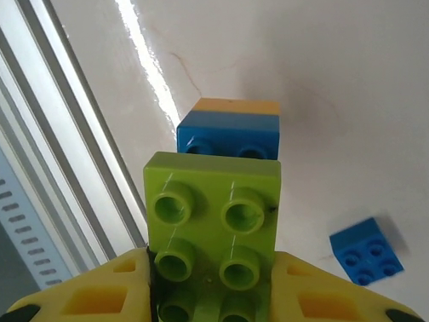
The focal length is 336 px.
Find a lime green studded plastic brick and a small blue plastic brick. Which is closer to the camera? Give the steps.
Lime green studded plastic brick: at (213, 227), depth ~ 7.7 cm
Small blue plastic brick: at (366, 250), depth ~ 20.4 cm
Compare the depths: 7.7 < 20.4
Closer: lime green studded plastic brick
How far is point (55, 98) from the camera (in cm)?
23.2
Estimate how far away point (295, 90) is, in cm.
19.9
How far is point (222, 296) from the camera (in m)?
0.084
